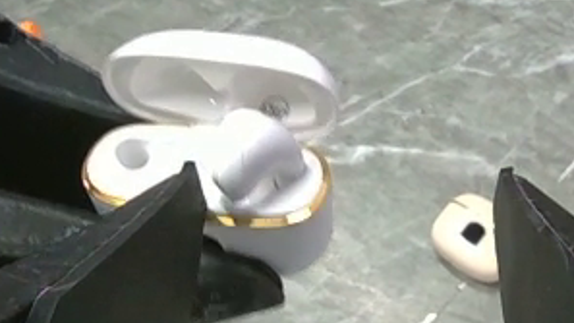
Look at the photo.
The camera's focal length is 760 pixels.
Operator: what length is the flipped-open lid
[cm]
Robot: I'd guess 5.2cm.
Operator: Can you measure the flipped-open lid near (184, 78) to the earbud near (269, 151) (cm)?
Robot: 2.8cm
